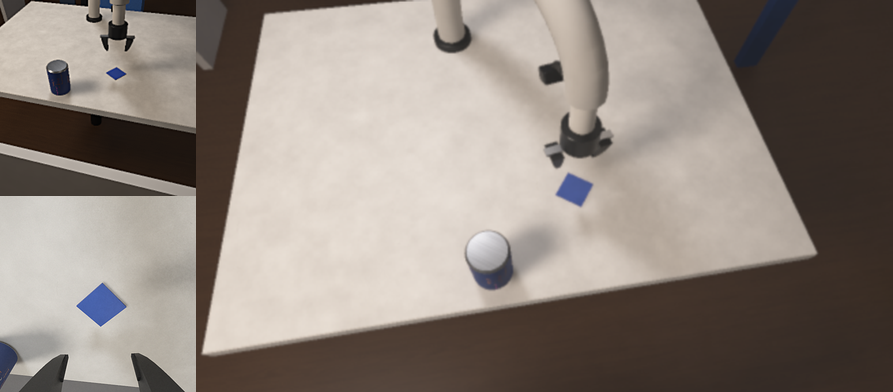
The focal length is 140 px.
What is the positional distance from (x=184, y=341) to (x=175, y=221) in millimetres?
211

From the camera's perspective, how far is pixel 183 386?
324 millimetres

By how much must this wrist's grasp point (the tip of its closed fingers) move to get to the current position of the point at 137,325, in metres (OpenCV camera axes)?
(0.068, -0.003, 0.112)

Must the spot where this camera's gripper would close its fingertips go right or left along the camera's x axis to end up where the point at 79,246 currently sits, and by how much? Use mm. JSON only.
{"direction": "left", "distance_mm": 27}

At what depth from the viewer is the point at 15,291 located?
0.712ft

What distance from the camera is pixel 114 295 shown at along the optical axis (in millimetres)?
216

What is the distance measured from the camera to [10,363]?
0.25 meters

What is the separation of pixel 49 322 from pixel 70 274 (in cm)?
9.8

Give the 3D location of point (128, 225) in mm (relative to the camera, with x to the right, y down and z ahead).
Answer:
(39, -87, 176)

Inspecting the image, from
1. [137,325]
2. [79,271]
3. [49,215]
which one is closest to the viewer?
[49,215]

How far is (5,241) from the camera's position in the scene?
0.18m

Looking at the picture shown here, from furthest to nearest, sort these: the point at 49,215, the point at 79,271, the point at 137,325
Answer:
1. the point at 137,325
2. the point at 79,271
3. the point at 49,215

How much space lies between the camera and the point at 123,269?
201 millimetres

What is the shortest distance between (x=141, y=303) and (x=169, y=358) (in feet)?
0.49

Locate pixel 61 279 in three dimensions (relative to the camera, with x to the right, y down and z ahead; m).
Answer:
(-0.054, -0.021, 0.208)

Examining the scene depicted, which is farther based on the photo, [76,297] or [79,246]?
[76,297]

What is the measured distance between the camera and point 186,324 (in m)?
0.24

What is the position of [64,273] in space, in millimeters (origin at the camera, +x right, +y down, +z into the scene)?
(-50, -30, 204)

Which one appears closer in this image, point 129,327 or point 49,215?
point 49,215

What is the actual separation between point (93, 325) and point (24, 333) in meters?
0.13

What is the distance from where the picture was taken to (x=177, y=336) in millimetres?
257

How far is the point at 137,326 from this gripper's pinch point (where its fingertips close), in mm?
132

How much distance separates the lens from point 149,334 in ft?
0.83

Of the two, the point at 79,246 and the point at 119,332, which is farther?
the point at 119,332

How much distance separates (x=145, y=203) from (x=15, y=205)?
0.510 feet

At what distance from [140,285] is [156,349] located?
0.14m
